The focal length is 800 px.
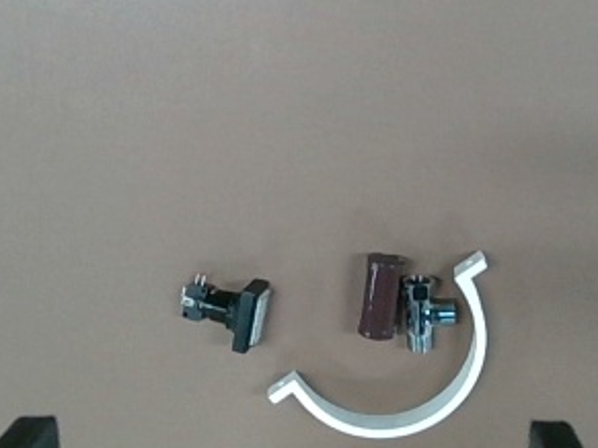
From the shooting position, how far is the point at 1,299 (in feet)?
2.14

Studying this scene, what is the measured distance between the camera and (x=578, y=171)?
0.59 meters

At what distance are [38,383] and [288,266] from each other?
8.98 inches

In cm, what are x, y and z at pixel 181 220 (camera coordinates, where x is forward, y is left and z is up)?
(62.3, 9.0, 0.3)

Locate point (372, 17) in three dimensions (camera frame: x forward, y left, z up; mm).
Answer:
(573, -54, 152)

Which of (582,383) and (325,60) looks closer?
(325,60)

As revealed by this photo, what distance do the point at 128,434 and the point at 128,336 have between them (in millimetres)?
85

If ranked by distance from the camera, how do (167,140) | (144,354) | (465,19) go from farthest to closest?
(144,354) > (167,140) > (465,19)

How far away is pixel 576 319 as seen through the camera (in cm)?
61.5

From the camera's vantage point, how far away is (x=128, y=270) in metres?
0.64

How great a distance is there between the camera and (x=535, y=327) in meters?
0.62

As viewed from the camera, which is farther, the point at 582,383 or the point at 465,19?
the point at 582,383

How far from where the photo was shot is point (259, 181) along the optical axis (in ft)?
2.00

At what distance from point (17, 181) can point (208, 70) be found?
17.4cm

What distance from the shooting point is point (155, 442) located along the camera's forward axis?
2.197 ft

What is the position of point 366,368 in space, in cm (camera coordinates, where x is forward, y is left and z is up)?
(63.9, -5.4, -11.4)

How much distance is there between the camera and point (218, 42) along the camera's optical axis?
0.59 meters

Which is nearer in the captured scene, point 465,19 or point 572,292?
point 465,19

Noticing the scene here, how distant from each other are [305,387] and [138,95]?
10.15 inches

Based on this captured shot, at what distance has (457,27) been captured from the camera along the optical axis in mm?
569

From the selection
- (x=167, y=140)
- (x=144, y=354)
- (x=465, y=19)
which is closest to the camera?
(x=465, y=19)

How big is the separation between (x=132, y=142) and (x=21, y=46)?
10.9cm

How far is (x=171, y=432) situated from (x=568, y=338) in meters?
0.33
